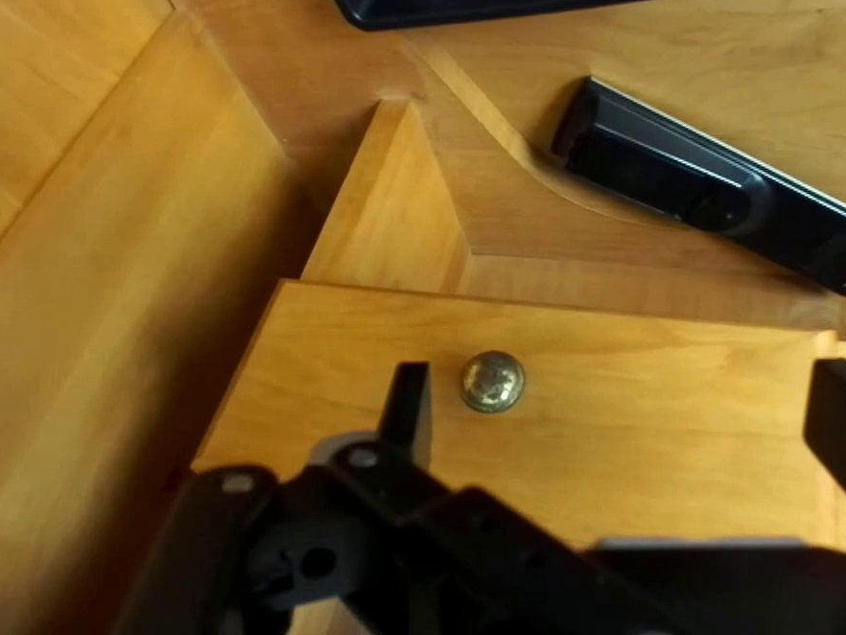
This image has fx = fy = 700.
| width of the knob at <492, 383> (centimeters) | 2 |
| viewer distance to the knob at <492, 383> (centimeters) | 22 |
